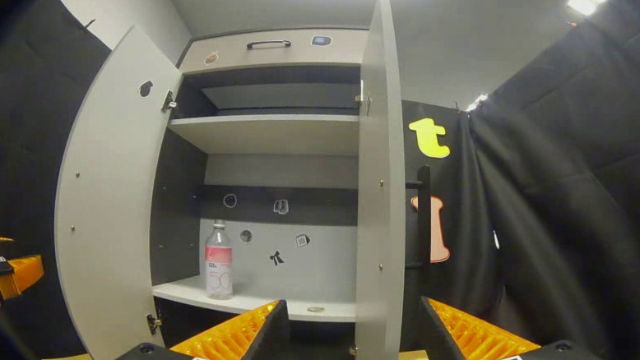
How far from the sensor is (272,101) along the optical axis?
899mm

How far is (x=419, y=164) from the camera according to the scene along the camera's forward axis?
1.072 metres

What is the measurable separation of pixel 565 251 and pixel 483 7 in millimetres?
1092

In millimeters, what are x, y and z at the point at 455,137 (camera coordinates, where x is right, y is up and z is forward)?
(665, 248, 1170)

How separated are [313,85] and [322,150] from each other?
0.236 metres

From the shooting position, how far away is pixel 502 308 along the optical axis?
2.471 feet

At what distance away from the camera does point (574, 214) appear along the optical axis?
0.545 metres

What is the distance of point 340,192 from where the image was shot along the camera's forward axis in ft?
2.755

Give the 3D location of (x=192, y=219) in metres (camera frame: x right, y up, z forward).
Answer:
(-0.457, -0.154, 0.853)

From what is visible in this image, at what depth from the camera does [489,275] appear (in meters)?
0.846

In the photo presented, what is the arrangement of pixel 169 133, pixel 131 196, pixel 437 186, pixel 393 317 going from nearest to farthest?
pixel 393 317 < pixel 131 196 < pixel 169 133 < pixel 437 186

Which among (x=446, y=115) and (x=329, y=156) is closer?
(x=329, y=156)

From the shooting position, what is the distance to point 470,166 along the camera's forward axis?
1074 millimetres

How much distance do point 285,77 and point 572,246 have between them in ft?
3.646

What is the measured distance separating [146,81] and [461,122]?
139.2 cm

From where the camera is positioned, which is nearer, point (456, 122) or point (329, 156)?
point (329, 156)

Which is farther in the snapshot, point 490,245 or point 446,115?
point 446,115

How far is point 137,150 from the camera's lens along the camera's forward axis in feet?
1.885

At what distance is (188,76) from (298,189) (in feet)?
1.837

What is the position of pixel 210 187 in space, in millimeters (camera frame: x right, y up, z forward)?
(-387, -27, 868)

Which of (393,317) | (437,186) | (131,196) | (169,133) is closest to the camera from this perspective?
(393,317)

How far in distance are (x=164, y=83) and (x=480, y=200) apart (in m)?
1.296

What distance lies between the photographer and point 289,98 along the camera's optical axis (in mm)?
871
